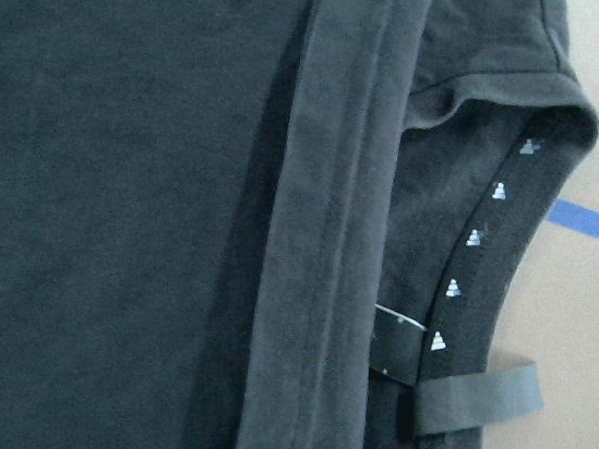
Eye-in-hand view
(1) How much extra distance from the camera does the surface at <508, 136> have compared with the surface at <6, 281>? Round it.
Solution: 0.03 meters
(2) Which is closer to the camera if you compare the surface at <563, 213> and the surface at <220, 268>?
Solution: The surface at <220, 268>
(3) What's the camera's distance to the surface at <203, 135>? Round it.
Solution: 0.17 meters
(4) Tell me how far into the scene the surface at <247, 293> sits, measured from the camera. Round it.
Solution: 0.17 meters
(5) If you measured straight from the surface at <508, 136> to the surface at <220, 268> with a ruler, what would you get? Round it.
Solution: 0.12 meters
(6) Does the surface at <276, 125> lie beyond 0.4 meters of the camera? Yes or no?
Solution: No
